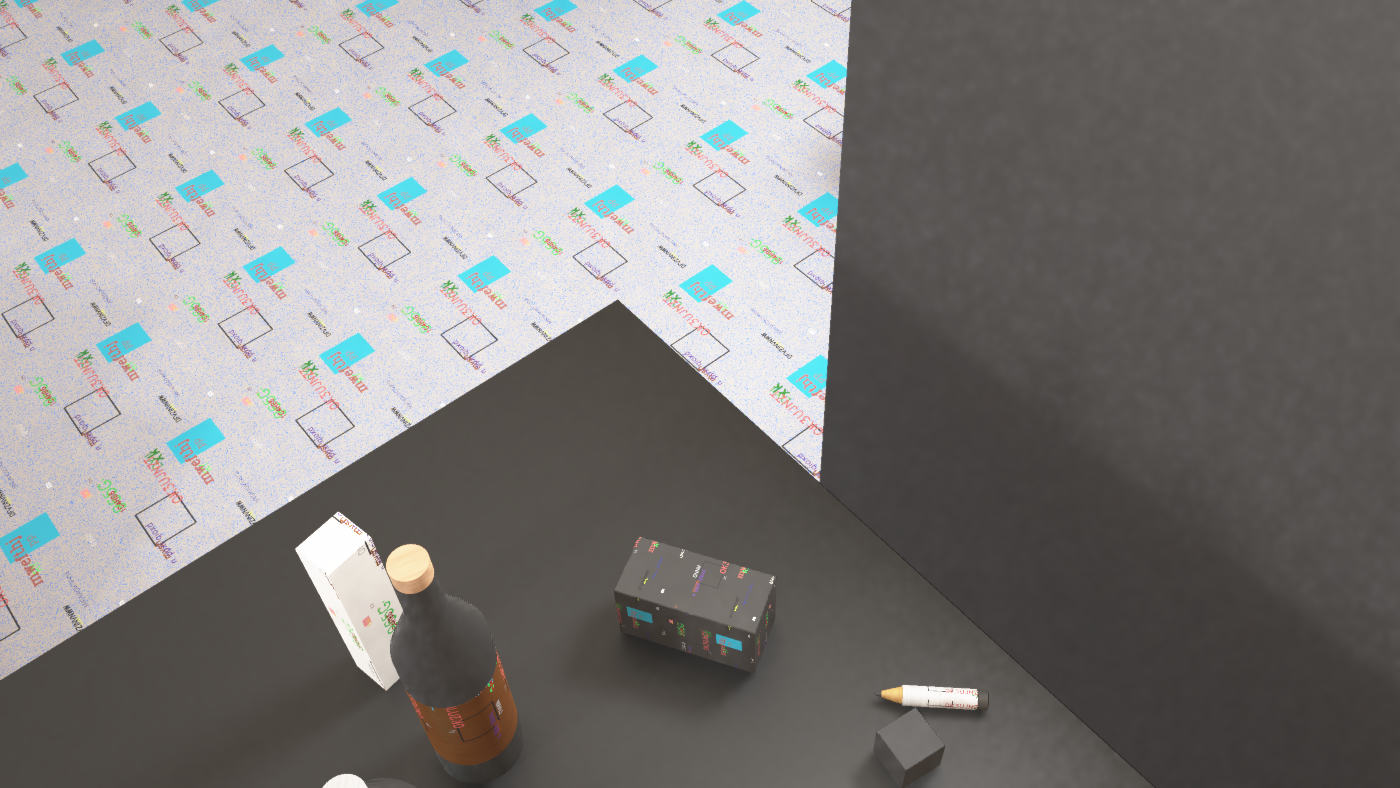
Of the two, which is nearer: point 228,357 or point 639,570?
point 639,570

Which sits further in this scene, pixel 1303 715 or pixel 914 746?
pixel 1303 715

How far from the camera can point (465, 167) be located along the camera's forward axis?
2.812m

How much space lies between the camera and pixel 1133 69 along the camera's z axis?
115.9cm

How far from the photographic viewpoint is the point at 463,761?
1.066 m

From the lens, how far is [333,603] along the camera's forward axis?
105.9 cm

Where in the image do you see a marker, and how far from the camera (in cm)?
[938, 697], 111.9 cm

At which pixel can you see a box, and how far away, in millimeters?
(696,604), 1118 millimeters

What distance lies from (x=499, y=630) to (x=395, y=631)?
236mm

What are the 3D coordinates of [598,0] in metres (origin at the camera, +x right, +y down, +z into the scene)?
(-0.251, -0.973, 3.181)

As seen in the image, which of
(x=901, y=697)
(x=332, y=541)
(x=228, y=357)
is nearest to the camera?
(x=332, y=541)

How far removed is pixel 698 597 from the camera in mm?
1122

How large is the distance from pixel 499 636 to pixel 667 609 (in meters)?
0.176

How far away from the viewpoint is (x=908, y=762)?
41.70 inches

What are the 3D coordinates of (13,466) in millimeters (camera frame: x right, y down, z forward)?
(-1251, 132, 2345)

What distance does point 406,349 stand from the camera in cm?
248.8

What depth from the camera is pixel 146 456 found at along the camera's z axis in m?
2.349

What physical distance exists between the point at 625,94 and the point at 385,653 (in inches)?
80.37

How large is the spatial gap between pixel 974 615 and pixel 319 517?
1.073 m
